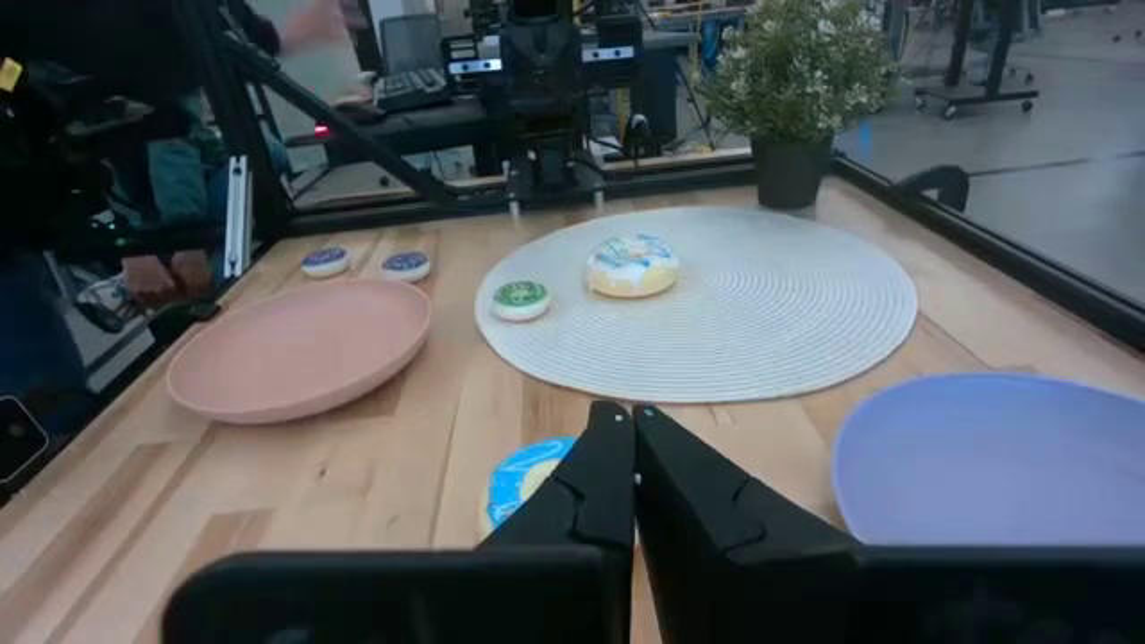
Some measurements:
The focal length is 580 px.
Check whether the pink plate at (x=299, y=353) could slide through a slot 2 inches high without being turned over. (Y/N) Y.
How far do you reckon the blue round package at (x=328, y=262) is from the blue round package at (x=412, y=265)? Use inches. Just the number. 4.3
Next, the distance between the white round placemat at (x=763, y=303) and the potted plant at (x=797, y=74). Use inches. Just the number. 10.0
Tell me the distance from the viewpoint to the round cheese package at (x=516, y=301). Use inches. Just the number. 19.4
